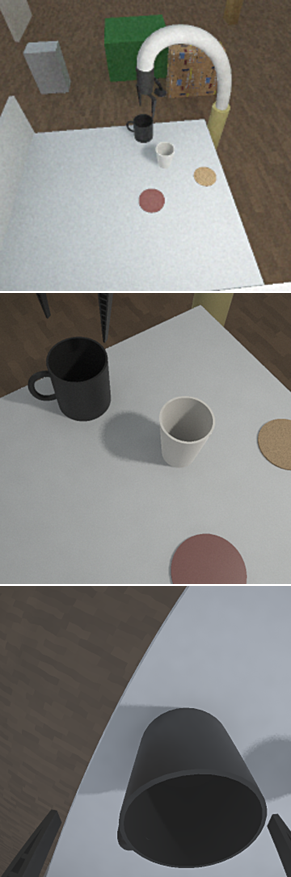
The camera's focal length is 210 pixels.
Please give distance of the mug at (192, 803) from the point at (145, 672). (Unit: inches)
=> They're about 5.1 inches apart.
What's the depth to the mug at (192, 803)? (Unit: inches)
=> Somewhere near 7.7 inches.
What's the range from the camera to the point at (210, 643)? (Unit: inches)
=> About 6.5 inches from the camera.
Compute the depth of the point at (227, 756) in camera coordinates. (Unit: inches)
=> Estimated at 4.5 inches.
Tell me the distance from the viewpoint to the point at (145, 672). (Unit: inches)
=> Maybe 7.2 inches.
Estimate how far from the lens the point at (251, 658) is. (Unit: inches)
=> Approximately 6.5 inches.
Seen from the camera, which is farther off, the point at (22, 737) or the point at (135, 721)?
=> The point at (22, 737), I'd say.
